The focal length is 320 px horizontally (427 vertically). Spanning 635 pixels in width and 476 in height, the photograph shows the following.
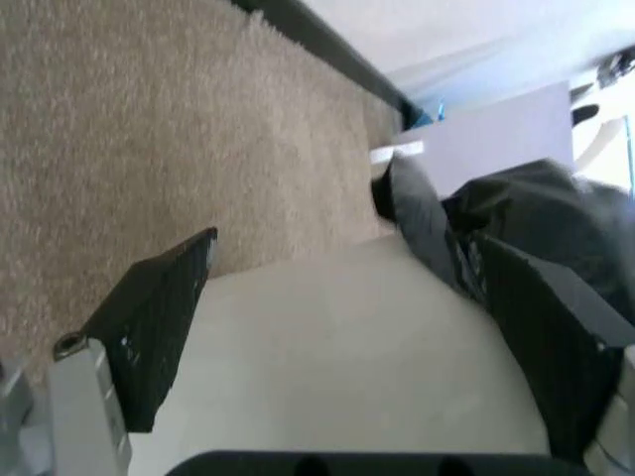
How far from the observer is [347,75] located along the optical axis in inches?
27.47

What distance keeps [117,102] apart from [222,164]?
0.114 m

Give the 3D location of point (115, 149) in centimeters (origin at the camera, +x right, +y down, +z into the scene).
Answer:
(-15.3, -5.3, 24.7)

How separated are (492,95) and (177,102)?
1270 millimetres

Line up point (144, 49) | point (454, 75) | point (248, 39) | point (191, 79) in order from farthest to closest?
point (454, 75) > point (248, 39) > point (191, 79) > point (144, 49)

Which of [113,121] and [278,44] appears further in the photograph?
[278,44]

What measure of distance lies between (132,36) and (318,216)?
1.061 feet

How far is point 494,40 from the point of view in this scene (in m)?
0.715

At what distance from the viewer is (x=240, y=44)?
0.387 metres

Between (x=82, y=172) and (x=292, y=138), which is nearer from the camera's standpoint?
(x=82, y=172)

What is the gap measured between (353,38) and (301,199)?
0.841 feet

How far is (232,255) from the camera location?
13.58 inches

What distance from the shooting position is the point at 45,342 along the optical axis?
196 millimetres

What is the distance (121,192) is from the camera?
9.76 inches

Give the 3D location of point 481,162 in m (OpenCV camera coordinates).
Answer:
(0.425, -0.147, 0.790)

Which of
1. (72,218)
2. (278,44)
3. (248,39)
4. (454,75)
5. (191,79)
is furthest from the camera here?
(454,75)

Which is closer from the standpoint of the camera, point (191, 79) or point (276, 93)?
point (191, 79)

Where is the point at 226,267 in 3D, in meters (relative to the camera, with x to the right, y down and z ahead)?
(-0.090, 0.021, 0.334)

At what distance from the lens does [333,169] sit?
23.48 inches

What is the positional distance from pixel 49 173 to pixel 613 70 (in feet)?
5.260

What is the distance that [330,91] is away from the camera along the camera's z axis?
24.34 inches

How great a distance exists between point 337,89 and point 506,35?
399 millimetres

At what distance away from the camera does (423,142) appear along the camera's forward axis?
2.812 ft
